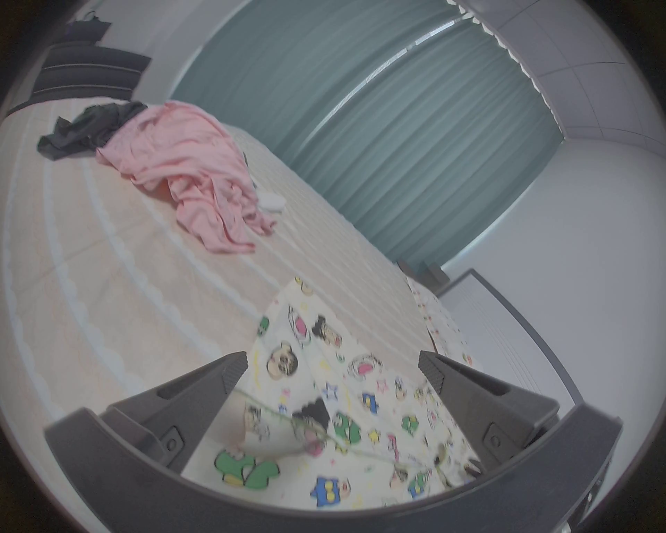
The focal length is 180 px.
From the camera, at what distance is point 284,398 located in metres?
0.166

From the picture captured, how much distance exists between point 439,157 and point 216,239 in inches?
62.86

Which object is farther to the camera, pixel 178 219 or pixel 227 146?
pixel 227 146

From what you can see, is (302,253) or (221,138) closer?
(221,138)

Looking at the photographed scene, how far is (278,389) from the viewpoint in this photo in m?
0.170

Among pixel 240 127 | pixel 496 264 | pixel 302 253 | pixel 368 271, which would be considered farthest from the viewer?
pixel 240 127

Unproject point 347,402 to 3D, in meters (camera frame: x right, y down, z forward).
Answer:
(0.022, 0.190, 0.214)

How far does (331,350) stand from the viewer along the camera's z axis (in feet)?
0.883

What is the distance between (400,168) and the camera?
123.3 centimetres

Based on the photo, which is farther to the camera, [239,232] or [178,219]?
[239,232]

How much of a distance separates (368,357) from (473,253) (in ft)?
5.157

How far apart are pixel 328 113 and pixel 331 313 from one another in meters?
1.471

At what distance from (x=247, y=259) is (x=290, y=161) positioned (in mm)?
1319

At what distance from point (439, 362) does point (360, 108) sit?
62.53 inches

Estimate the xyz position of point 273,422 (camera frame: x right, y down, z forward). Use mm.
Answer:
(-59, 158, 141)

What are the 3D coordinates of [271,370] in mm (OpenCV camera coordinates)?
(-68, 117, 180)

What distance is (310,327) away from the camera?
0.272 m

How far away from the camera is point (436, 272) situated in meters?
1.483

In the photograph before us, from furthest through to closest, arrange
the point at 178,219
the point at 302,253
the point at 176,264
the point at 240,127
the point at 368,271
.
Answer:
the point at 240,127, the point at 368,271, the point at 302,253, the point at 178,219, the point at 176,264

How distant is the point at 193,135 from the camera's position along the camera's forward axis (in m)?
0.221

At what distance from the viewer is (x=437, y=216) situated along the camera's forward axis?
1365 millimetres

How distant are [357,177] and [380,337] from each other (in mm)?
1246

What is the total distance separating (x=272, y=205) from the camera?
459 millimetres
